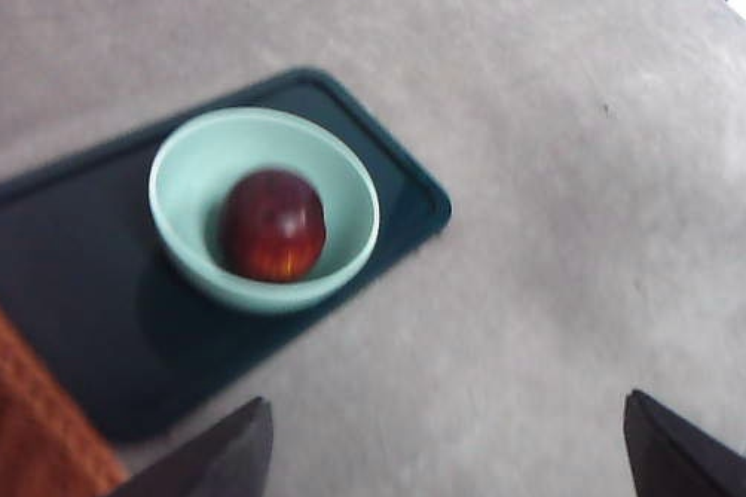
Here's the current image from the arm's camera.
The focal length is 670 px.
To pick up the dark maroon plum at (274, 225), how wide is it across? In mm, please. The real width of the dark maroon plum at (274, 225) is roughly 55 mm.
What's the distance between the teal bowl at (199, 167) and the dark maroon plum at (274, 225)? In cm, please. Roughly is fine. The teal bowl at (199, 167) and the dark maroon plum at (274, 225) are 7 cm apart.
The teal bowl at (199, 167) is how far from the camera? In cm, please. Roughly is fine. Along the camera's viewing axis, the teal bowl at (199, 167) is 39 cm out.
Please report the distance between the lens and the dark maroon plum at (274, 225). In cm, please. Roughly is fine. In camera coordinates, the dark maroon plum at (274, 225) has a depth of 36 cm.
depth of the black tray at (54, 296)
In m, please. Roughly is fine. The distance from the camera to the black tray at (54, 296) is 0.35 m.
